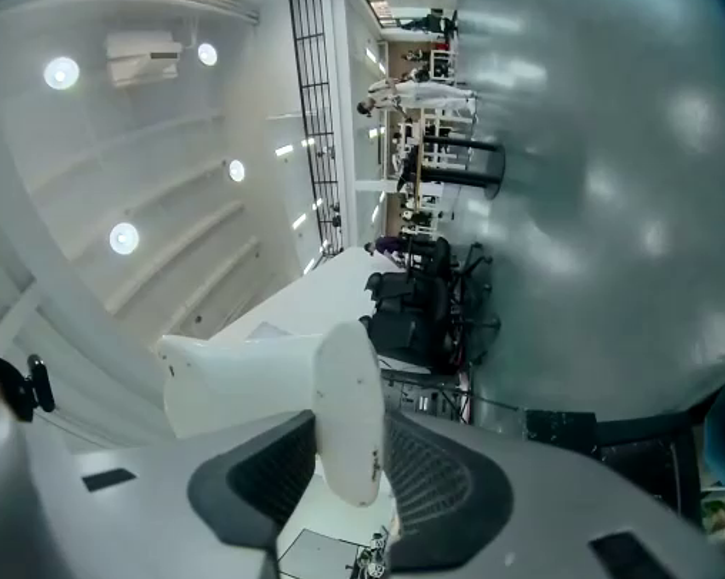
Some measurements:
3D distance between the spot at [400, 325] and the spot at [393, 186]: 4.92 metres
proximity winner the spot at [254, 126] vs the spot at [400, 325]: The spot at [400, 325]
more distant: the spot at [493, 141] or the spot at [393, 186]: The spot at [393, 186]
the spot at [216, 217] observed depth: 5.43 metres
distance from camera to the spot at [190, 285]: 4.89 metres
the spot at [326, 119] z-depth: 4.93 metres
